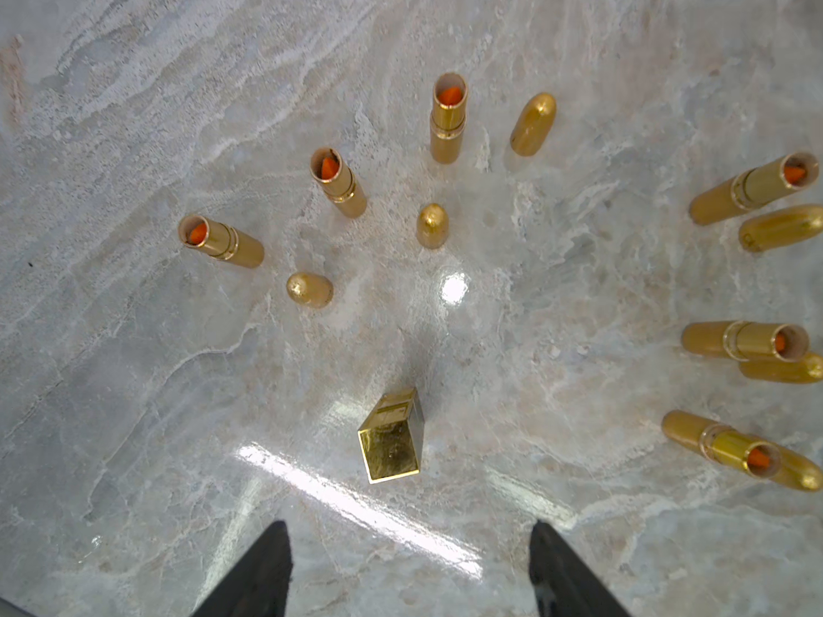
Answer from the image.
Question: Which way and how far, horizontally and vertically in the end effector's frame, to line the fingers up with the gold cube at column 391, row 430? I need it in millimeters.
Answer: Move the gripper 11 millimeters left and 21 millimeters down.

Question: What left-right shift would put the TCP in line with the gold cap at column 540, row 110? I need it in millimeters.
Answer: Roughly 63 millimeters right.

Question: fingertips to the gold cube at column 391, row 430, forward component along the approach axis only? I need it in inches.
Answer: The gold cube at column 391, row 430 is 2.5 inches ahead.

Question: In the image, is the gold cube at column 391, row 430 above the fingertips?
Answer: Yes.

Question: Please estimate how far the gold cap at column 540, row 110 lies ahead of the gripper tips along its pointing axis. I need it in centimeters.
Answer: Still 15.9 centimeters.

